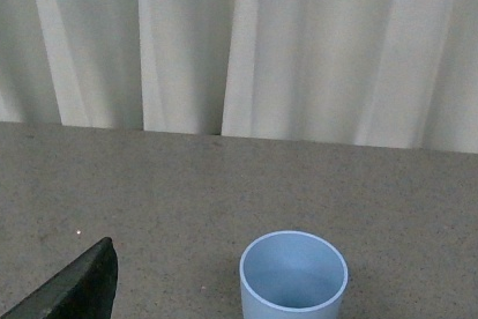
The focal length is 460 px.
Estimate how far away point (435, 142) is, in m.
0.703
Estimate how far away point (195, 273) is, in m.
0.461
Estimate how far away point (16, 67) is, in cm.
70.1
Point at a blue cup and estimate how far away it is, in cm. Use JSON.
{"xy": [294, 276], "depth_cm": 38.2}
